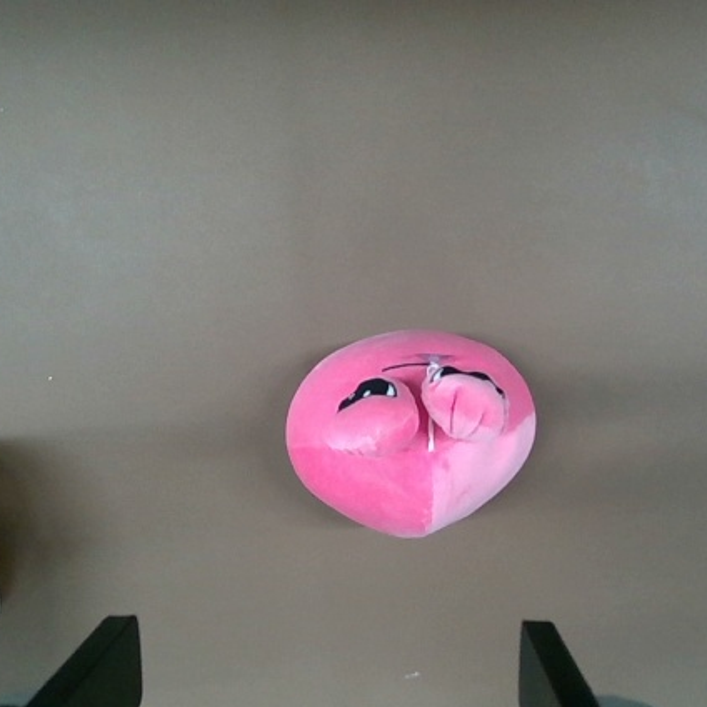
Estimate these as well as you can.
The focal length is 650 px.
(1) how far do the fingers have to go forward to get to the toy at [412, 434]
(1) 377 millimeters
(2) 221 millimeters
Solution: 2
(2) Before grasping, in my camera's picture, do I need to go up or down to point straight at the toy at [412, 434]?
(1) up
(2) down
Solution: 1
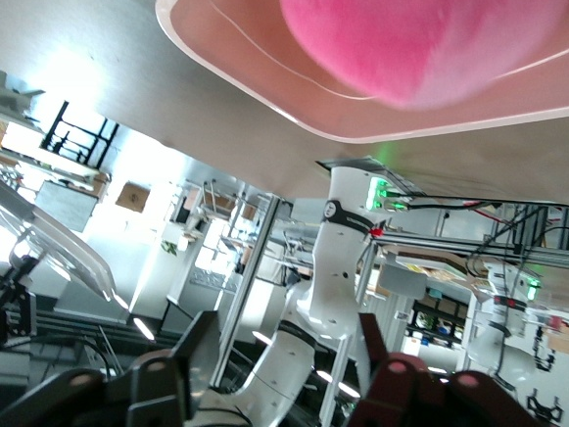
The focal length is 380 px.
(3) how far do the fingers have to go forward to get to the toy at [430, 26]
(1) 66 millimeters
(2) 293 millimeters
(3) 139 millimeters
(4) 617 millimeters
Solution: 3
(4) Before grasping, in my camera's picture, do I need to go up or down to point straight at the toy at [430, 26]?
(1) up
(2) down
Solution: 1
